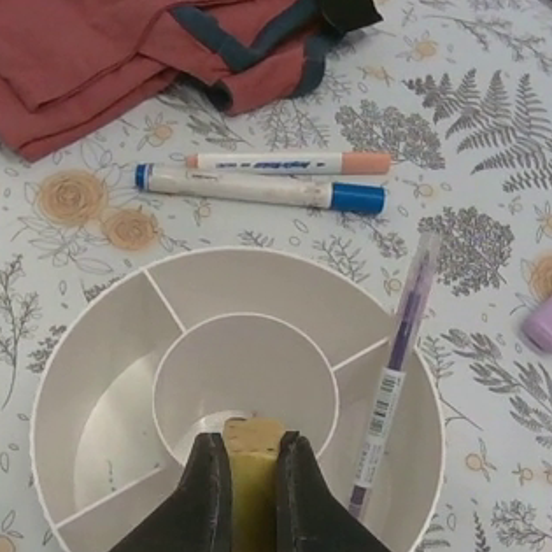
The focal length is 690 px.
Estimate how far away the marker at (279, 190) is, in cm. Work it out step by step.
Real size ≈ 14.3 cm
Edge pixels: (135, 176), (384, 201)
Size in the image = √((384 − 135)² + (201 − 176)²) = 250 px
Distance = focal length × real size / size in the image = 690 × 14.3 / 250 = 39.5 cm
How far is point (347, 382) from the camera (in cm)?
27.0
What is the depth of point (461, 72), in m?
0.462
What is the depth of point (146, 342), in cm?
30.0
